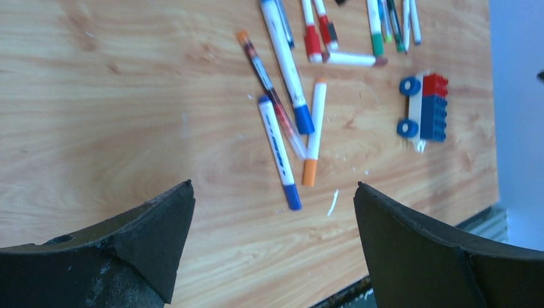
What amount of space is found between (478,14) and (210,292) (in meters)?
0.740

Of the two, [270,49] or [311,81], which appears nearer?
[270,49]

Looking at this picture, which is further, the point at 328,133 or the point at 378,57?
the point at 378,57

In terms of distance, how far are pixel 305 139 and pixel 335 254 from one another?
0.146 metres

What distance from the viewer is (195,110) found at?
241mm

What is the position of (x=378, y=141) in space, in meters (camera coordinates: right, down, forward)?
(0.141, -0.021, 0.386)

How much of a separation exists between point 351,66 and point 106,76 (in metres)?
0.274

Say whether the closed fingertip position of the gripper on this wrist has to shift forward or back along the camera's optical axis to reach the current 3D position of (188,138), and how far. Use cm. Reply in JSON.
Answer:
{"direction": "forward", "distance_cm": 8.8}

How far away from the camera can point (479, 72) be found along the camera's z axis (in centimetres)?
58.9

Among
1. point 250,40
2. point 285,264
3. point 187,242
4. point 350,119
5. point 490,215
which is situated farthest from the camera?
point 490,215

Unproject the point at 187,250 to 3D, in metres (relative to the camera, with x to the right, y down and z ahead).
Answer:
(-0.077, 0.080, 0.236)

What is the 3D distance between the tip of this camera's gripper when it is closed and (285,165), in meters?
0.134

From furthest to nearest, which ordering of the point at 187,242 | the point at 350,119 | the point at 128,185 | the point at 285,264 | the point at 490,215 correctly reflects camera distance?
the point at 490,215 > the point at 350,119 > the point at 285,264 > the point at 187,242 > the point at 128,185

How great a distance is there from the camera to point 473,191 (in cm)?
56.8

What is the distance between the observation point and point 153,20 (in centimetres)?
22.1

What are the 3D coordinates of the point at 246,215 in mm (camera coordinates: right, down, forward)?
(-29, 57, 268)

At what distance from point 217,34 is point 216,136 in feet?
0.307

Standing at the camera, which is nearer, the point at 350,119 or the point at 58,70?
the point at 58,70

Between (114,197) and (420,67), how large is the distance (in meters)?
0.469

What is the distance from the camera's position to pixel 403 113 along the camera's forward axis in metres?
0.422

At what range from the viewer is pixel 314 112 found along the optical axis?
0.312 meters

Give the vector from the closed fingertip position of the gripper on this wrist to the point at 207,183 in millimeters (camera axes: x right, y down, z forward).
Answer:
(-60, 6, 97)

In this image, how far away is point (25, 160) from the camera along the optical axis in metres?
0.177

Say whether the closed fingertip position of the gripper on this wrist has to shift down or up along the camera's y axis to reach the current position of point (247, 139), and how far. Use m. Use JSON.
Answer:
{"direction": "up", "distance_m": 0.034}

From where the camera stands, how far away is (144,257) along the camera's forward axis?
0.301 ft

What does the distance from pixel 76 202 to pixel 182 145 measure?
8.5 centimetres

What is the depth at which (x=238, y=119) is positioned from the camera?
26.4 centimetres
